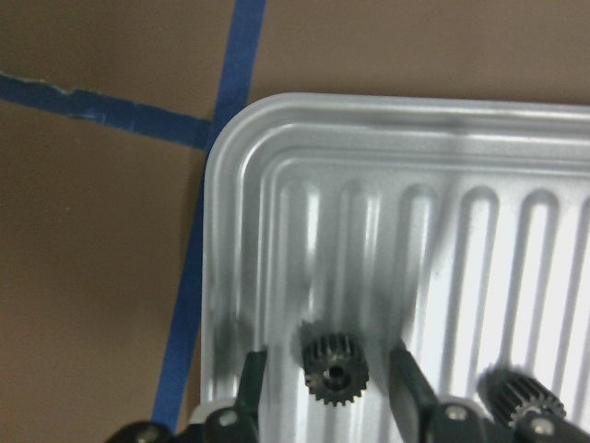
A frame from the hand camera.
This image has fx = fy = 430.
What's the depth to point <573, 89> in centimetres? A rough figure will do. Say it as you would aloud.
fourteen centimetres
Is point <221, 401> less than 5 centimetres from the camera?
no
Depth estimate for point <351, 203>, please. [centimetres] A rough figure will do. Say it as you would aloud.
fourteen centimetres
